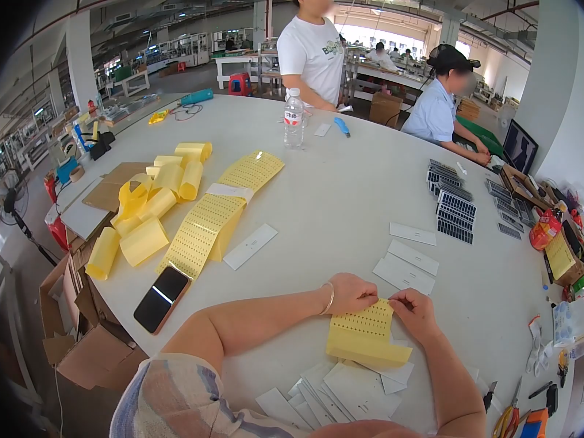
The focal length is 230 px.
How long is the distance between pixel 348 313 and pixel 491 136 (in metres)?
1.756

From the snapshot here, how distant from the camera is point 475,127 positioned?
3.890 feet

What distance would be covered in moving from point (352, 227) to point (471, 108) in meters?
3.038

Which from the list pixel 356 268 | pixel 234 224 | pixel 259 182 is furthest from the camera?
pixel 259 182

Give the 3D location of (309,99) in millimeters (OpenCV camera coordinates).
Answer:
(82, -626, 1056)

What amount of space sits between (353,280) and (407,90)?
13.852 ft

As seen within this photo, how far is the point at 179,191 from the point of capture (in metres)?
0.564

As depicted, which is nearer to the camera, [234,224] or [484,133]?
[234,224]

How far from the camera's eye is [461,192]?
0.577 meters

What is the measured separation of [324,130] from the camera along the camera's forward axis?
88.8 centimetres

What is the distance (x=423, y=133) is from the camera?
0.987m

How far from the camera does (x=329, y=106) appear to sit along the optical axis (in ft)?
3.575

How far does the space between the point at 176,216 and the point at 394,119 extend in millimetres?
3014

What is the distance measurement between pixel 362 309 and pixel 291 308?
5.17 inches

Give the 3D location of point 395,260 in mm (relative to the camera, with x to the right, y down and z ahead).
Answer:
(232, 94, 463)

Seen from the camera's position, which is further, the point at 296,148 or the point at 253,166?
the point at 296,148

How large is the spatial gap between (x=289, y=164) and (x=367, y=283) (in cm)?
46.3

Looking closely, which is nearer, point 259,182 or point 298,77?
point 259,182

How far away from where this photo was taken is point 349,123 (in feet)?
3.220

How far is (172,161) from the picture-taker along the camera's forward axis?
64.0cm

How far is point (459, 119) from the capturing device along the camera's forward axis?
124.5cm

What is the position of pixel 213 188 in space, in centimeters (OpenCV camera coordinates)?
(-21.0, -8.0, 57.4)

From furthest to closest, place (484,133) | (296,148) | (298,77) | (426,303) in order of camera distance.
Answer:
(484,133) > (298,77) > (296,148) > (426,303)
